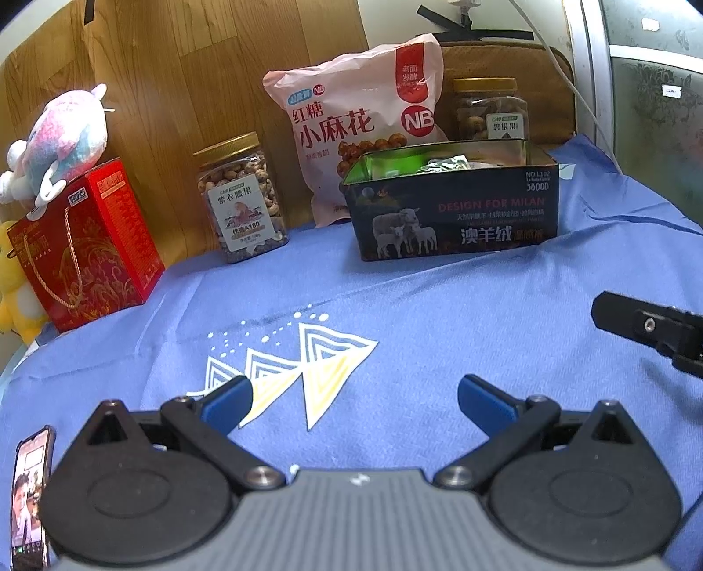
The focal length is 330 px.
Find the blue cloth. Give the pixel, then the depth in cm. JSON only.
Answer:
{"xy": [396, 308], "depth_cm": 25.5}

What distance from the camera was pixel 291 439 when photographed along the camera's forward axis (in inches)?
7.12

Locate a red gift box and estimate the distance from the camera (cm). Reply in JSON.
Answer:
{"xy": [88, 246], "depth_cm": 31.4}

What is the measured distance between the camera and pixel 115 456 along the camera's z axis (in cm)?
5.4

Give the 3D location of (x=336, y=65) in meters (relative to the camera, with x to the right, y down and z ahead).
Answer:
(-0.029, -0.300, 0.336)

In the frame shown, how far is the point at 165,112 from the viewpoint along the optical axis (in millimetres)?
356

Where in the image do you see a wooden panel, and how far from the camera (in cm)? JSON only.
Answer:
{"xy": [176, 88], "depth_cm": 34.0}

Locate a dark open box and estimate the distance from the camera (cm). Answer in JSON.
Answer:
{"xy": [457, 211], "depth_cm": 28.0}

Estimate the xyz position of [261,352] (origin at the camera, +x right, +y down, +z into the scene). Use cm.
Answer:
(-7.6, 3.9, 24.7)

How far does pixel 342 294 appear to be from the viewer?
27.3 cm

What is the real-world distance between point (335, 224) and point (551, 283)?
0.954 ft

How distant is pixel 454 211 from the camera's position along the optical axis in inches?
11.05

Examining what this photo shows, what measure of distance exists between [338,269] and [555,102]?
515 millimetres

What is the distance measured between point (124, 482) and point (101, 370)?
310 millimetres

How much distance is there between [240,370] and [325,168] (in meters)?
0.29

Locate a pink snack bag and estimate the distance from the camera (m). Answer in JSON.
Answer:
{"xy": [352, 119], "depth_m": 0.360}

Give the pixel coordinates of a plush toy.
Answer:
(66, 132)

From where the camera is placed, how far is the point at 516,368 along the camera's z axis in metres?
0.18

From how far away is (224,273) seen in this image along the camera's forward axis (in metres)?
0.39

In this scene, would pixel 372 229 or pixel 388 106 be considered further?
pixel 388 106

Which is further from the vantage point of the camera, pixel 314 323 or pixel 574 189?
pixel 574 189

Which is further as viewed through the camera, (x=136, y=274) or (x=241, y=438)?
(x=136, y=274)

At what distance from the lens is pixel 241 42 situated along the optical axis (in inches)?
12.77
